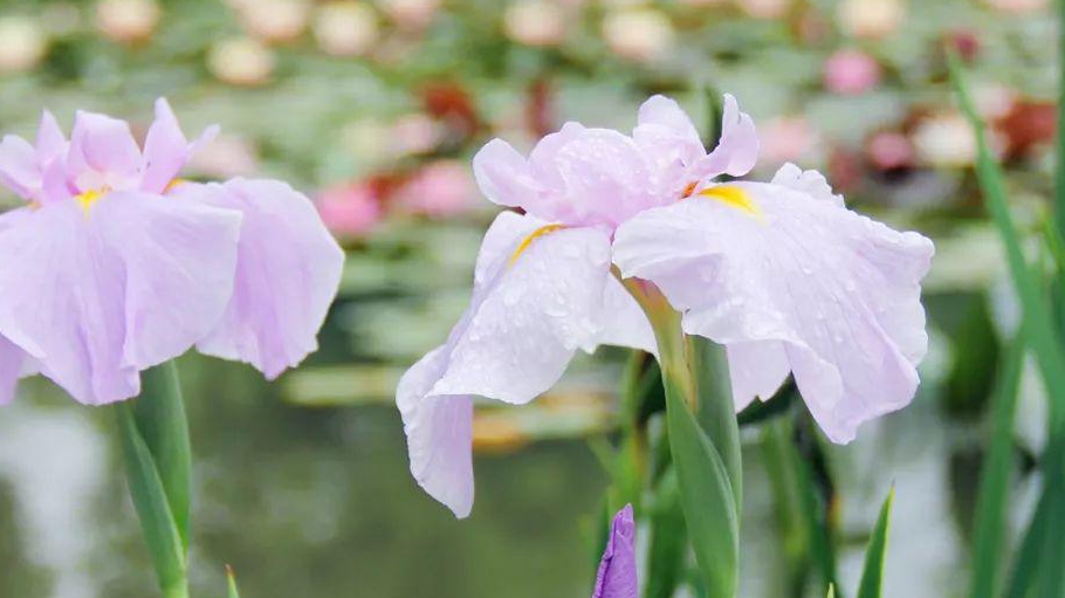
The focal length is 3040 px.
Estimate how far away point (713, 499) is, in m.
0.747
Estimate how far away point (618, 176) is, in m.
0.758
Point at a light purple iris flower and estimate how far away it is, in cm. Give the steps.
Position in the image: (695, 262)
Edge pixels: (406, 371), (929, 259)
Span in the image = √((929 - 406)² + (371 - 259)²) = 535 px
Actual span ≈ 13.2 cm
Depth = focal length · actual span / span in the image = 3040 · 13.2 / 535 = 75.0 cm
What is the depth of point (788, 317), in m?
0.736
